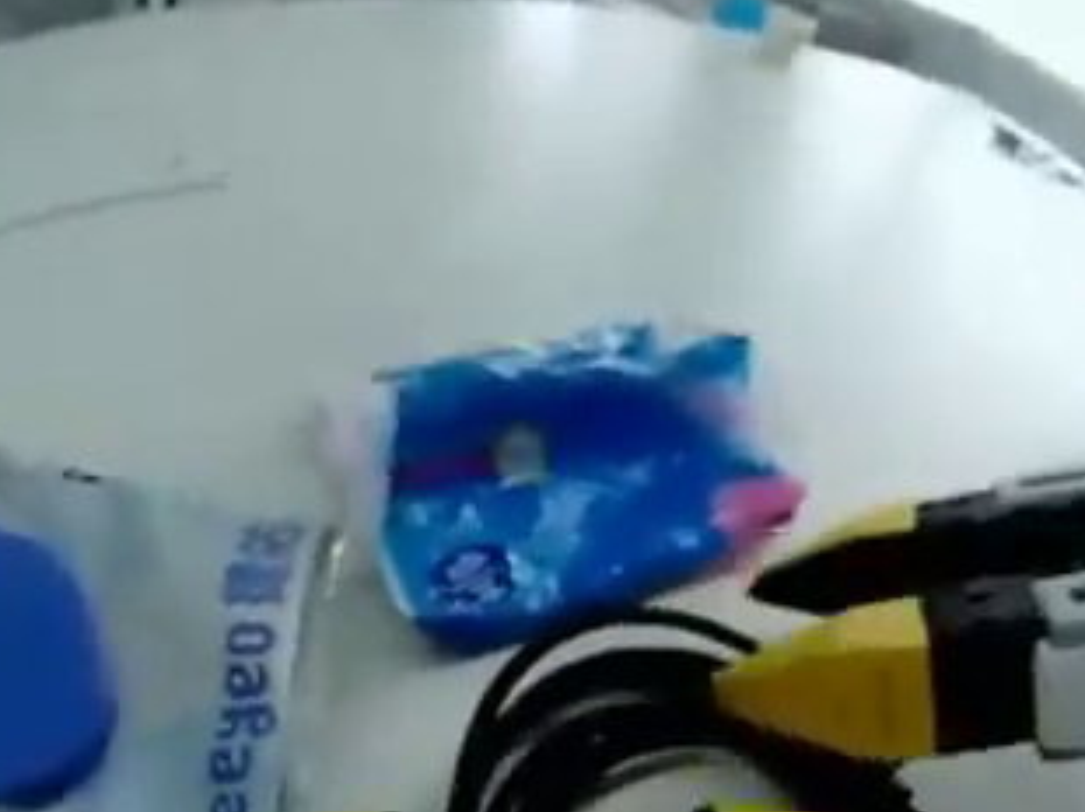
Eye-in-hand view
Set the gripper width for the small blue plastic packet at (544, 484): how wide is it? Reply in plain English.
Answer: Maybe 80 millimetres.
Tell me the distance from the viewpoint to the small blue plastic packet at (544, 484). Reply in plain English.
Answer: 216 millimetres or so.
